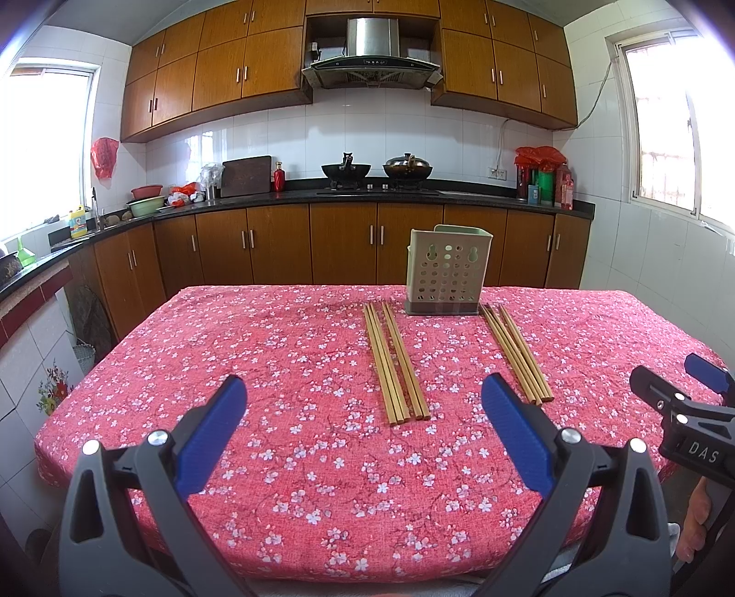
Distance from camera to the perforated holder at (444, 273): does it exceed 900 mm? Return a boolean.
False

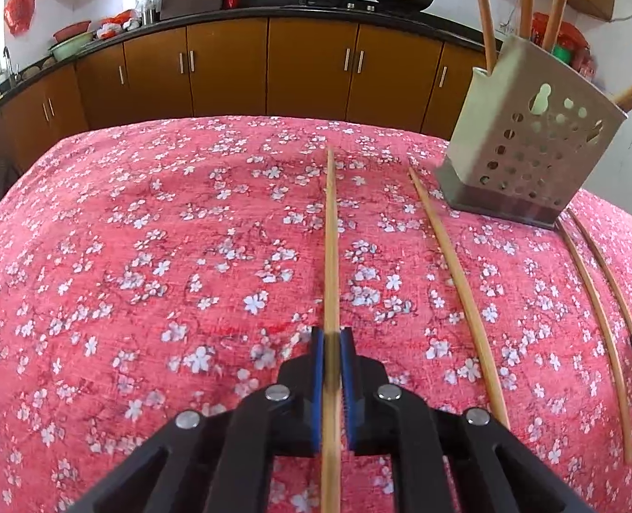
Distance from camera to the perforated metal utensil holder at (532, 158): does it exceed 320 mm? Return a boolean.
False

